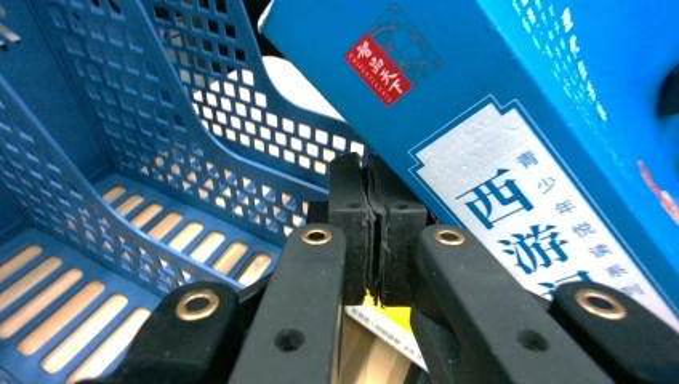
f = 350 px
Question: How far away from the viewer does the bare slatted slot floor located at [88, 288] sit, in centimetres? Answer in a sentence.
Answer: The estimated depth of the bare slatted slot floor located at [88, 288] from the camera is 26.3 cm.

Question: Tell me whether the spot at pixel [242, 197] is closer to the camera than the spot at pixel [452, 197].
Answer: no

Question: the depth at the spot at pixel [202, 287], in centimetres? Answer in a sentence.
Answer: From where the picture was taken, the spot at pixel [202, 287] is about 6.2 cm away.

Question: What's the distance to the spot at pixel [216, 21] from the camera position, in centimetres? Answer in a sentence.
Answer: The estimated depth of the spot at pixel [216, 21] from the camera is 28.8 cm.

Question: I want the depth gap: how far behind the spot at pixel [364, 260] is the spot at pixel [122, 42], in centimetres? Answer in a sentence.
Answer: The offset in depth of the spot at pixel [122, 42] relative to the spot at pixel [364, 260] is 14.1 cm.

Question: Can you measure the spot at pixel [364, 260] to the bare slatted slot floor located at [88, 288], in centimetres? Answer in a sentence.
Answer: The bare slatted slot floor located at [88, 288] lies at a distance from the spot at pixel [364, 260] of about 26.9 cm.

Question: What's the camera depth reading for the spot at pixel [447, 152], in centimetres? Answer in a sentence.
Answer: Judging by eye, the spot at pixel [447, 152] is 9.0 cm from the camera.

